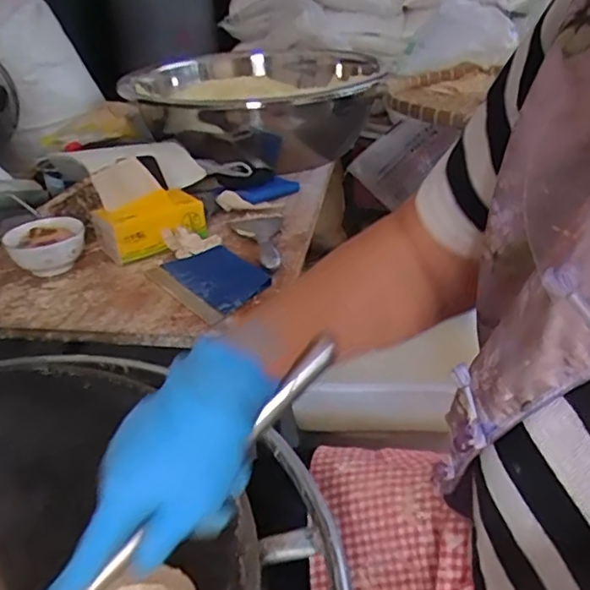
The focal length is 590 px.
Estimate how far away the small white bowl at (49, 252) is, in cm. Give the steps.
Endpoints: (2, 242), (84, 242)
Real size ≈ 13.2 cm
Size in the image = 84 − 2 = 82 px
Depth = focal length × real size / size in the image = 590 × 13.2 / 82 = 95.0 cm
